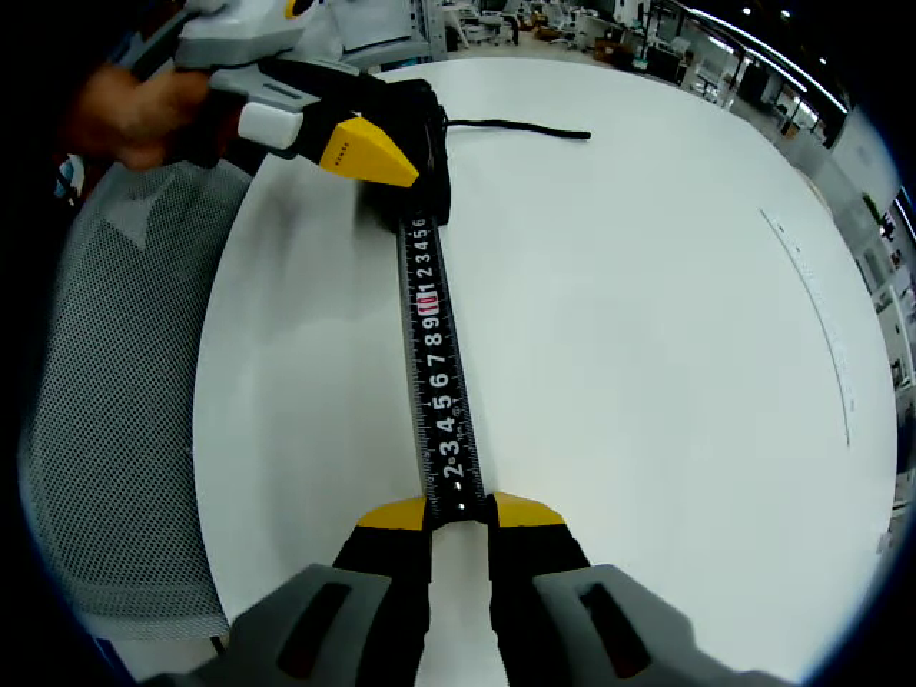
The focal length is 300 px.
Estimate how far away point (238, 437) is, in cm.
13.9
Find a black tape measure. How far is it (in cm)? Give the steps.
Pixel: (444, 425)
Endpoints: (408, 372), (460, 364)
Size in pixels = √((460 − 408)² + (372 − 364)²) = 53 px
Actual size ≈ 2.3 cm
Depth = focal length × actual size / size in pixels = 300 × 2.3 / 53 = 13.0 cm
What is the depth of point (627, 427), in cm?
13.2
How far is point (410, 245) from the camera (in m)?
0.158
